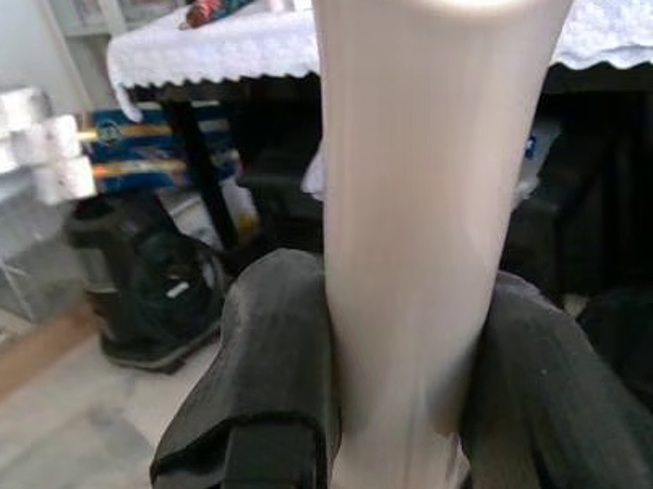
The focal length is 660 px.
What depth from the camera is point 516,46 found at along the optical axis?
0.060 metres

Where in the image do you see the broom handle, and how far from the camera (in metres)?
[415, 185], 0.067 metres

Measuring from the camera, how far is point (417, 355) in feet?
0.261

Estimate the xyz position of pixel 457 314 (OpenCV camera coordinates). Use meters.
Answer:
(0.015, 0.008, 0.077)

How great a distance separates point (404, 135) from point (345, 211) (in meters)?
0.012

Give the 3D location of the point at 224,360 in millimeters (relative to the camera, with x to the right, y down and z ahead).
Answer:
(-12, 14, 81)

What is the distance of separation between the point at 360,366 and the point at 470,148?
0.108 feet

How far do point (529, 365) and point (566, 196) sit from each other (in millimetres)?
1003

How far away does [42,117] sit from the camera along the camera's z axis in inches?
64.22

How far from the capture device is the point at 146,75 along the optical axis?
146.5 centimetres

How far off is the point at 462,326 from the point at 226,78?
131.4 centimetres

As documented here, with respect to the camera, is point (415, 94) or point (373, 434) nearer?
point (415, 94)

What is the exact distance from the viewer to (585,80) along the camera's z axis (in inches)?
35.96

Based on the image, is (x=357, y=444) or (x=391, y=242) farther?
(x=357, y=444)

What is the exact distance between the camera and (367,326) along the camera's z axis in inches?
3.11

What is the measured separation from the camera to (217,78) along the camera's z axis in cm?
134.1

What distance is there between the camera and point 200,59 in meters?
1.348
